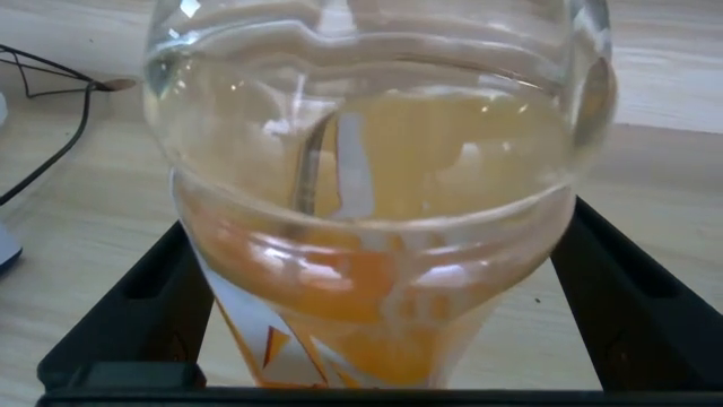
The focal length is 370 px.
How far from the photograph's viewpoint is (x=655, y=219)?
0.304m

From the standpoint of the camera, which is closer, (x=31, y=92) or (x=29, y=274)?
(x=29, y=274)

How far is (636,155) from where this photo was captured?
0.385m

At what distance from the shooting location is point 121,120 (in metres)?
0.420

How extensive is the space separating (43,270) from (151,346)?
243 mm

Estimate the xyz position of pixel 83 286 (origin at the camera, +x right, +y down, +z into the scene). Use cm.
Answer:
(-17.5, 5.2, 23.4)

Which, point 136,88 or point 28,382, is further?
point 136,88

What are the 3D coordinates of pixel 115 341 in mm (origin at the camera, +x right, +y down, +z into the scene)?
(-44, 25, 67)

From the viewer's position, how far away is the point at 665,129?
418 millimetres

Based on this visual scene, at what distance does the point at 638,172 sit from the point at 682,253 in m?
0.113

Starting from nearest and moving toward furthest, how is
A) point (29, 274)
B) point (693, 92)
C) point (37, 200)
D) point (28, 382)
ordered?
point (28, 382)
point (29, 274)
point (37, 200)
point (693, 92)

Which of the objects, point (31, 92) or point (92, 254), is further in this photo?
point (31, 92)

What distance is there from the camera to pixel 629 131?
1.393 feet

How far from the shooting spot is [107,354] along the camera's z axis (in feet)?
0.210

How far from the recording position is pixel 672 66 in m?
0.378

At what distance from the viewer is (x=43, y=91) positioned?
1.542 feet

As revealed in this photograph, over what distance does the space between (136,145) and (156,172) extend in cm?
6.7

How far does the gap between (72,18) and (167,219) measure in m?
0.409

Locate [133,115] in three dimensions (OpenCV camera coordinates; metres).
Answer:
(-0.262, -0.102, 0.428)

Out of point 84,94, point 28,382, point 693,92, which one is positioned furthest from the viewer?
point 84,94

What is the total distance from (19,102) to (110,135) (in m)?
0.163

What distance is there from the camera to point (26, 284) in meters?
0.235

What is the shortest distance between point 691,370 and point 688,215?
334mm
